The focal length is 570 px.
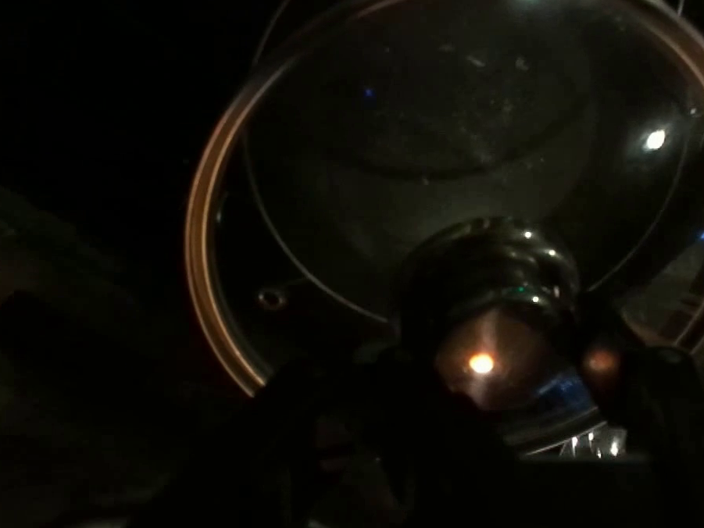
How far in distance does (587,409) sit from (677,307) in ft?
0.161

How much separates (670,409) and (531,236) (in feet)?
0.212

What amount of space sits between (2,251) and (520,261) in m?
0.346

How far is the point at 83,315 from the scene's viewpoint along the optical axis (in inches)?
14.78

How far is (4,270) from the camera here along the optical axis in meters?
0.368

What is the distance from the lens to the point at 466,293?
141mm

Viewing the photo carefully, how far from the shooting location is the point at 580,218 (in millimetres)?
206

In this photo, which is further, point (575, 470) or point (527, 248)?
point (527, 248)

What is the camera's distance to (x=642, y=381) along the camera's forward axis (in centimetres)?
11.4

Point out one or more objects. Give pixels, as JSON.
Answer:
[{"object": "lid", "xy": [452, 118]}]

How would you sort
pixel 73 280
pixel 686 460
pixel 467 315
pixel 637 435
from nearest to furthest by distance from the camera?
pixel 686 460, pixel 637 435, pixel 467 315, pixel 73 280

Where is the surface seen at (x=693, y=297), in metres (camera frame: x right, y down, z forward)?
(0.120, 0.012, 0.194)

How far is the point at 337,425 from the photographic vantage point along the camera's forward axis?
0.116 m

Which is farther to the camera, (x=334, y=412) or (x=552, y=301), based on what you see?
(x=552, y=301)

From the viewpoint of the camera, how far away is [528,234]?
151 millimetres

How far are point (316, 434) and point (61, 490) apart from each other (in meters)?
0.243

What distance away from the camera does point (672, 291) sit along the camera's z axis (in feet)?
0.649

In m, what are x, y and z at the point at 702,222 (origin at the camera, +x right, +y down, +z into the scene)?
(0.118, -0.014, 0.186)
